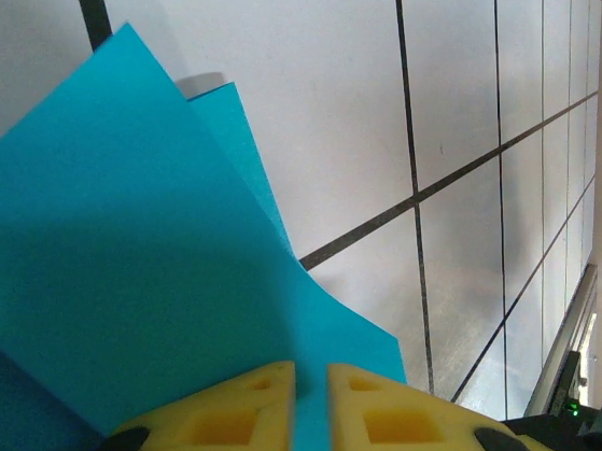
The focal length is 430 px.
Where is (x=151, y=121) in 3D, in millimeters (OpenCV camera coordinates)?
(-23, -16, 66)

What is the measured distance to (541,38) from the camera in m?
0.277

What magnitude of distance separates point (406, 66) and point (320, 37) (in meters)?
0.046

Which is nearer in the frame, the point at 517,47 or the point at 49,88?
the point at 49,88

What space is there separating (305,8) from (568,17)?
342 mm

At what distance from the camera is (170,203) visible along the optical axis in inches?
2.72

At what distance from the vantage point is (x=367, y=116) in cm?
12.4

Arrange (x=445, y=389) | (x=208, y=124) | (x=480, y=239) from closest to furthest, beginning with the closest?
1. (x=208, y=124)
2. (x=445, y=389)
3. (x=480, y=239)

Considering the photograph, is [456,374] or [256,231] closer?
[256,231]

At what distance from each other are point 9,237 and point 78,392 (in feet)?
0.082

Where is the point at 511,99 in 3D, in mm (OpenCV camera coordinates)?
(115, -69, 233)

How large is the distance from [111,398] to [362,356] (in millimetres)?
59

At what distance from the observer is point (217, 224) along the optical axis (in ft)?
0.246

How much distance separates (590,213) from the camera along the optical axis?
52.3cm

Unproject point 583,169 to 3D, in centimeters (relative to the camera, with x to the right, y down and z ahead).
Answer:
(30.3, -6.0, 45.3)

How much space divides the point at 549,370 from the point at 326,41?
1.254 ft

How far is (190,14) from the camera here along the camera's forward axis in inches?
3.04

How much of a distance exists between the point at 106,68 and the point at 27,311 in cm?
3.7

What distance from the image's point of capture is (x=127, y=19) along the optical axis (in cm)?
6.9

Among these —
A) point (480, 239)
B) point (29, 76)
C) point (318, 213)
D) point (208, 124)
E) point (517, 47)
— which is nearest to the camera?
point (29, 76)

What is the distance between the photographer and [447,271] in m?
0.178

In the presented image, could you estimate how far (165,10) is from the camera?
7.3 cm

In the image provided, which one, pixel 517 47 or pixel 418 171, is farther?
pixel 517 47
